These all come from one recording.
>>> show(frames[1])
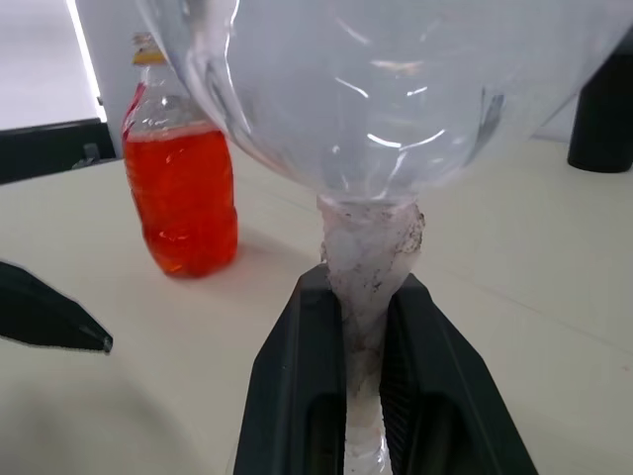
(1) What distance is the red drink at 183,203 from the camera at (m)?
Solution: 0.251 metres
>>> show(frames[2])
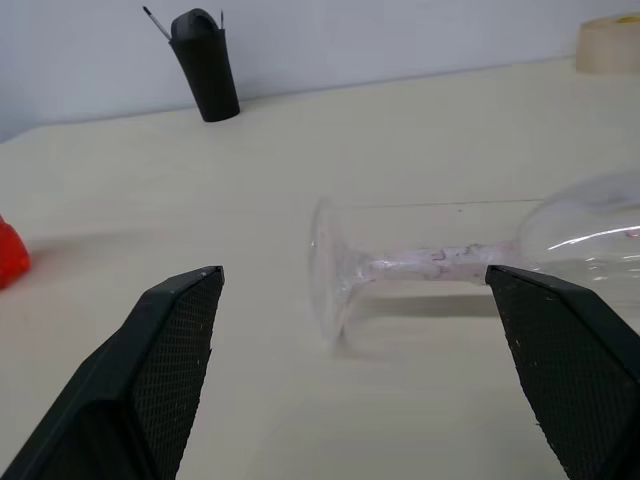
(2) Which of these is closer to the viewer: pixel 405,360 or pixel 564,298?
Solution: pixel 564,298
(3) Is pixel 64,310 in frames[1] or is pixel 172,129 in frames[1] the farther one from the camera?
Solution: pixel 172,129 in frames[1]
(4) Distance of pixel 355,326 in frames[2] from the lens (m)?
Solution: 0.201 metres
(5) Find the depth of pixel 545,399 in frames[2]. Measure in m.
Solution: 0.077 metres
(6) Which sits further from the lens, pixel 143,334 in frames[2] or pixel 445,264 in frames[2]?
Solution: pixel 445,264 in frames[2]
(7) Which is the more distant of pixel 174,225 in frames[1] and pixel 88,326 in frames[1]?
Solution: pixel 174,225 in frames[1]
